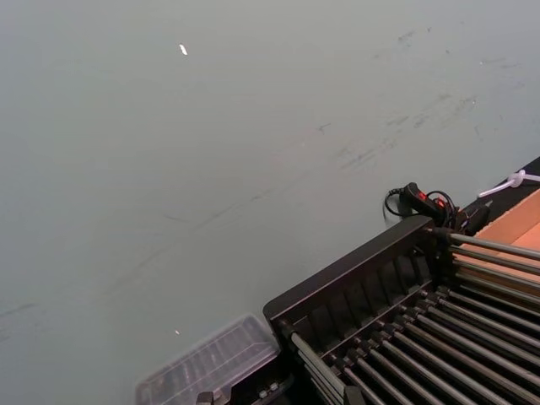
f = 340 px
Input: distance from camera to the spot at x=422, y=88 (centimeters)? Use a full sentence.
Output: In this image, the depth of the spot at x=422, y=88 is roughly 47.9 cm.
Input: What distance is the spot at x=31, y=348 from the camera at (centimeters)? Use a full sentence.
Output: Looking through the camera, the spot at x=31, y=348 is about 37.7 cm away.
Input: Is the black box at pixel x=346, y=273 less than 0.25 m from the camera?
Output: no
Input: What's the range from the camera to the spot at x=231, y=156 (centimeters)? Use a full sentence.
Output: The z-distance from the camera to the spot at x=231, y=156 is 40.0 cm.
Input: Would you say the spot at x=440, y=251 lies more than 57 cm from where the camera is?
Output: no
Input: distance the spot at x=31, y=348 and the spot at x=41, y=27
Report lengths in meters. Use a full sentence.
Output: Measured in 3D, the distance from the spot at x=31, y=348 to the spot at x=41, y=27 is 0.341 m.
